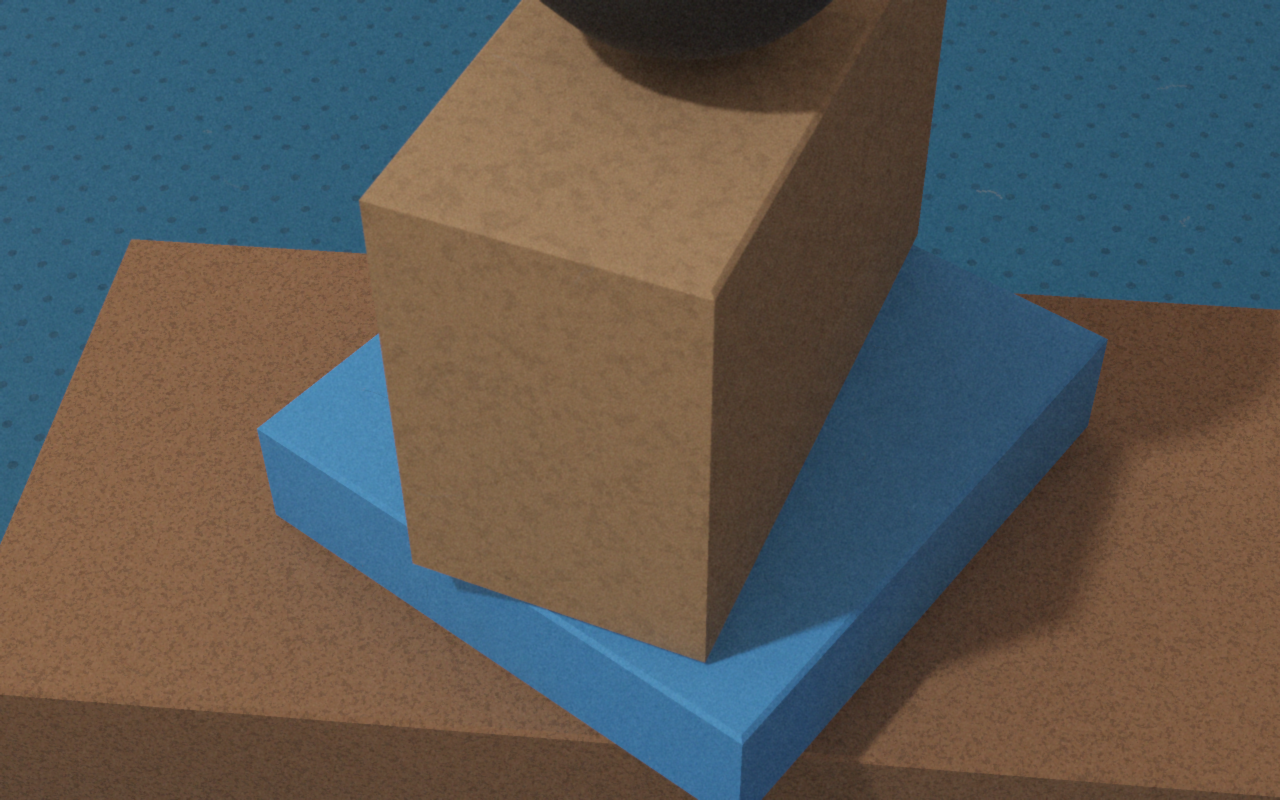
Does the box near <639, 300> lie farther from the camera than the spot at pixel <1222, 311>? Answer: No
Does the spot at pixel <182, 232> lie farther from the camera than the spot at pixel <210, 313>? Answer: Yes
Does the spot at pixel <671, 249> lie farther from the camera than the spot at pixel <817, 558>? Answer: No
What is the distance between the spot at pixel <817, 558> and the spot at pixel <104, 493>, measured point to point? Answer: Approx. 5.2 inches
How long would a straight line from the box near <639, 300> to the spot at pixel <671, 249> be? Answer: Approx. 0.3 inches
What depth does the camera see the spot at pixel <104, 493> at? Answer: Approx. 13.7 inches
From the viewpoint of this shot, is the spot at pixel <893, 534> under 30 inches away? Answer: Yes
